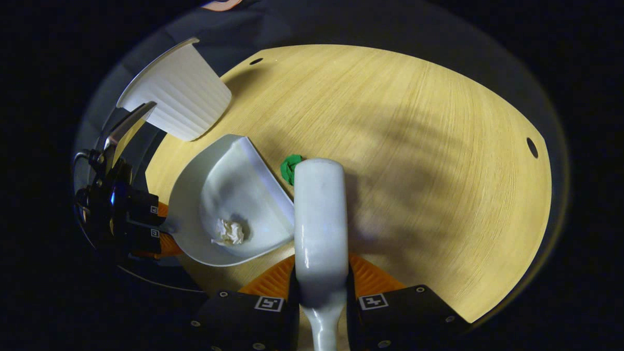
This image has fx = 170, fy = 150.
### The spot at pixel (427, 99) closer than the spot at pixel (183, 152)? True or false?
true

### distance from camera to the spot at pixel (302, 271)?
Estimated at 9.3 centimeters.

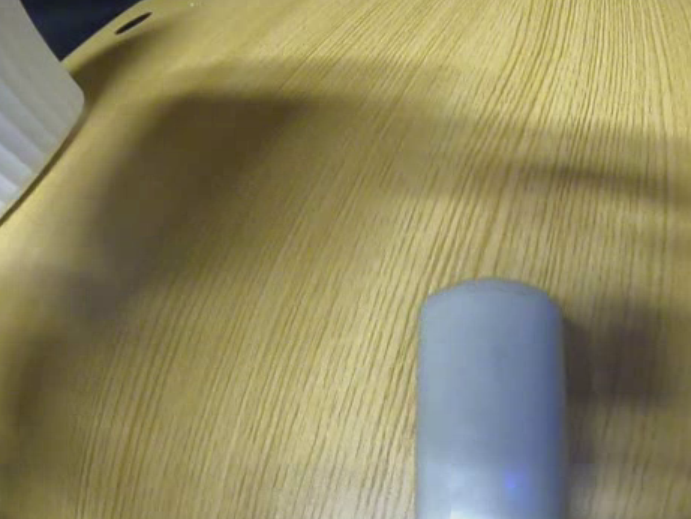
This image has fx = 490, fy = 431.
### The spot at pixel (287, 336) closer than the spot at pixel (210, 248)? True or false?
true

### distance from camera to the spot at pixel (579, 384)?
Estimated at 12.7 centimeters.

